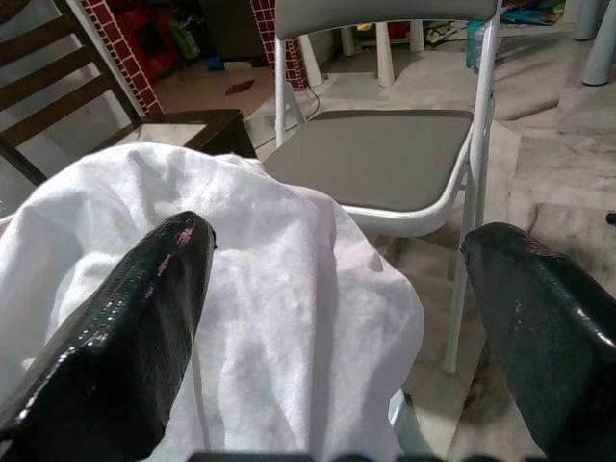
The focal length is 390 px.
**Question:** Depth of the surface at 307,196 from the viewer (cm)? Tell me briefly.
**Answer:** Maybe 24.4 cm.

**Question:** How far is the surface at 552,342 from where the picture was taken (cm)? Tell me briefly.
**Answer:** Roughly 6.7 cm from the viewpoint.

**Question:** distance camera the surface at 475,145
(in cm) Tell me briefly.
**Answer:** Depth: 67.4 cm.

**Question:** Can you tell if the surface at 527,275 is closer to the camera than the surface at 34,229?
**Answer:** yes

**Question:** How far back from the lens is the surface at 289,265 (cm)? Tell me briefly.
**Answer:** Roughly 22.6 cm from the viewpoint.

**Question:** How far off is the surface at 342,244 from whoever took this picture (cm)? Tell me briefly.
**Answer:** It's roughly 24.4 cm from the lens.

